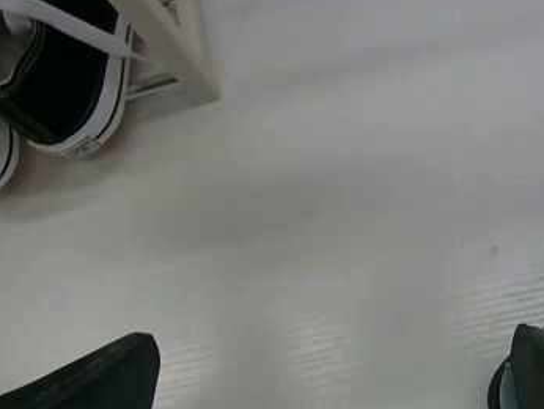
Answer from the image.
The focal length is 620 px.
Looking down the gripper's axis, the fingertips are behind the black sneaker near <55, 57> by 22.6 centimeters.
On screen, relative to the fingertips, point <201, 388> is lower.
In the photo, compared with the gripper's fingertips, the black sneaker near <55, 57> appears higher.
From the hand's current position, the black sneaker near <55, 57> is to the left.
